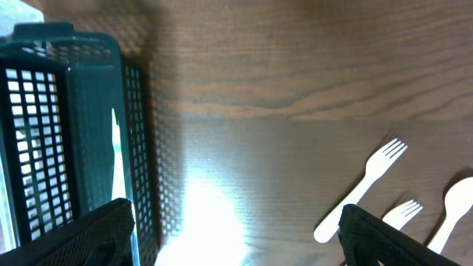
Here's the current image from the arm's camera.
Euclidean distance to the black basket at <69, 78> from fingertips: 31 cm
Euclidean distance to the spoon from fingertips: 35 cm
